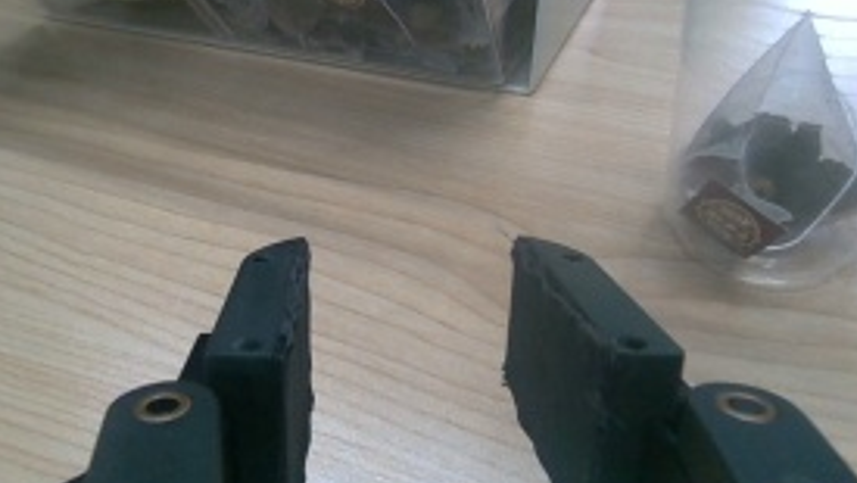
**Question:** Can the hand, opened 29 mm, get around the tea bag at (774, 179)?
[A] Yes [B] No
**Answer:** [B] No

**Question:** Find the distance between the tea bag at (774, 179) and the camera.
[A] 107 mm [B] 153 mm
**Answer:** [B] 153 mm

